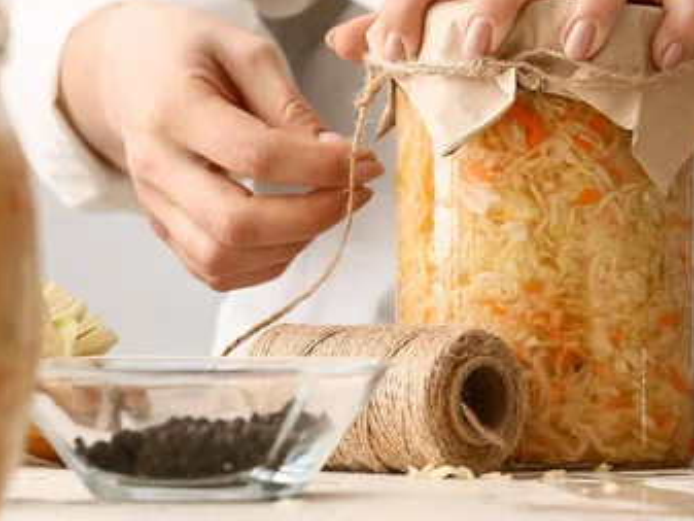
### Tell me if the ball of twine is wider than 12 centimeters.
no

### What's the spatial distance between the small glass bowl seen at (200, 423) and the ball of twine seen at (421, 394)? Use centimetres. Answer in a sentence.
From the small glass bowl seen at (200, 423) to the ball of twine seen at (421, 394) it is 11.4 centimeters.

